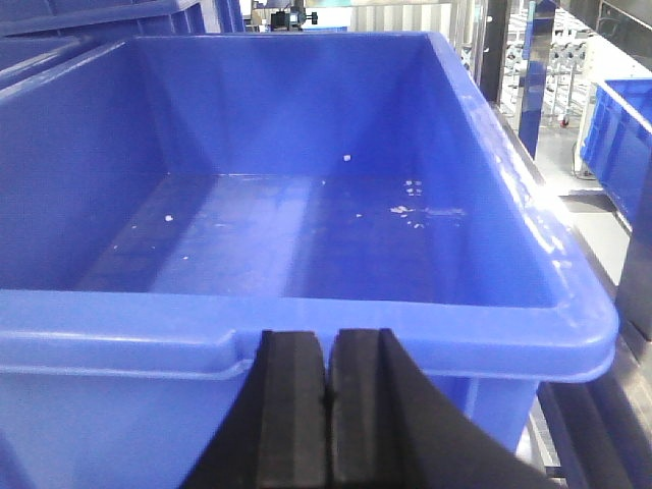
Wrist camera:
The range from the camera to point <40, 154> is 393 millimeters.
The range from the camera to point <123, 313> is 150 millimeters.
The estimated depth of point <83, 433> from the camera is 179 millimeters.
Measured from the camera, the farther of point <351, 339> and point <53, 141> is point <53, 141>.
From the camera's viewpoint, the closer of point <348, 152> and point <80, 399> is point <80, 399>.
